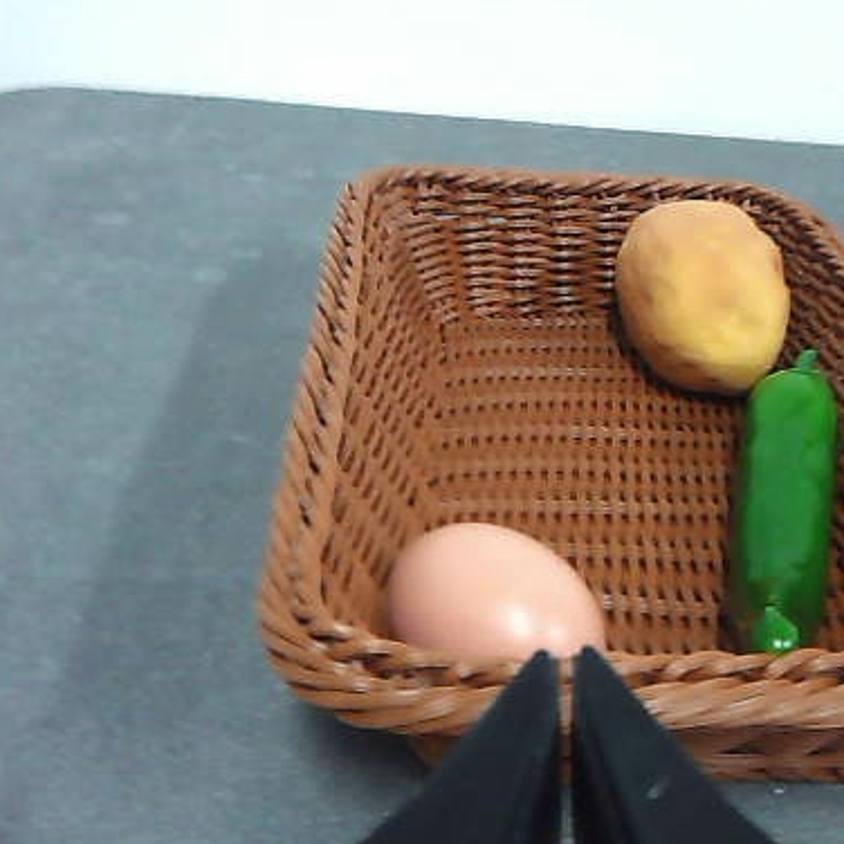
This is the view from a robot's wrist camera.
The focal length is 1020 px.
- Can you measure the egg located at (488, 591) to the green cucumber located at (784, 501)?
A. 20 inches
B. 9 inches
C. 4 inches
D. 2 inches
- C
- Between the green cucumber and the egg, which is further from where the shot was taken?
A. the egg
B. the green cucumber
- B
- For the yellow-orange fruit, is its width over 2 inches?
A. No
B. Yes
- B
